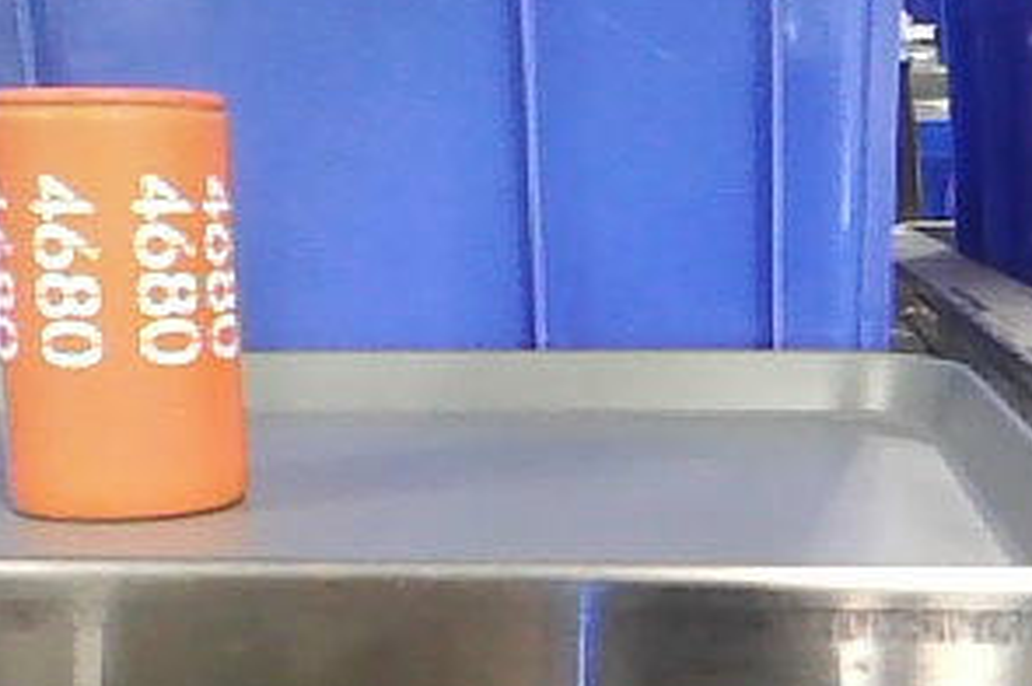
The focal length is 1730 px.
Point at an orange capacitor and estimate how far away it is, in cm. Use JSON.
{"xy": [120, 306], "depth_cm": 32.8}
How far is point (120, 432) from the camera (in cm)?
33.3
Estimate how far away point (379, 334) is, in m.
0.491
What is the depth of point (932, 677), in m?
0.225
